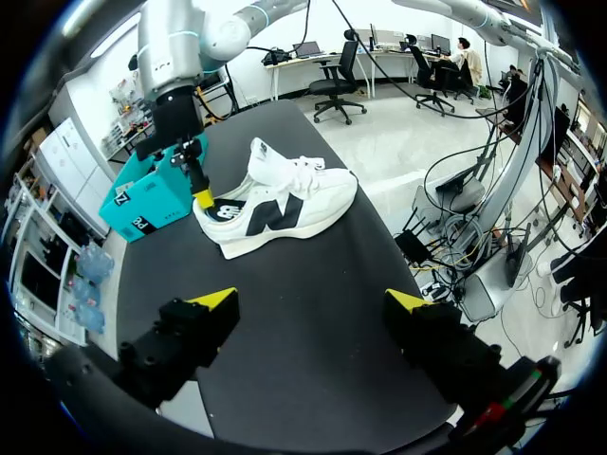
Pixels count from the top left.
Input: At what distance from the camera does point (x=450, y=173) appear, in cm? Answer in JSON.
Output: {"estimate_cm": 137.8}
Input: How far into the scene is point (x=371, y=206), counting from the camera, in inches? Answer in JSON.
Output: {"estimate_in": 14.6}
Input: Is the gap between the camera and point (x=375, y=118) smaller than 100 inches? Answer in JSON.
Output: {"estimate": true}
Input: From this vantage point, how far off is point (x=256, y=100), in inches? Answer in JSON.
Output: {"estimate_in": 109.6}
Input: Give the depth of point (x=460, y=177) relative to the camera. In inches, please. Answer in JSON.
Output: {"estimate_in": 27.8}
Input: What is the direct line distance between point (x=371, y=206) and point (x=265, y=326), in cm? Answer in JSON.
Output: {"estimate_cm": 28.6}
